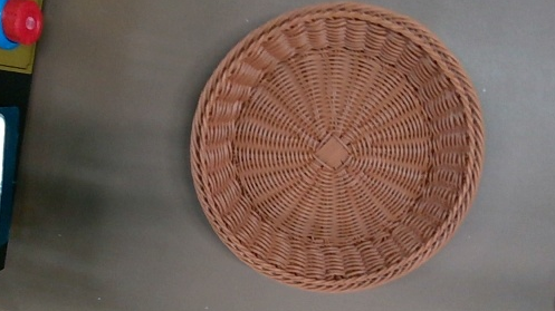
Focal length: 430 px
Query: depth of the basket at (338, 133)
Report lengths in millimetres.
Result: about 473 mm
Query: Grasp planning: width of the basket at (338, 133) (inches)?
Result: about 11.5 in
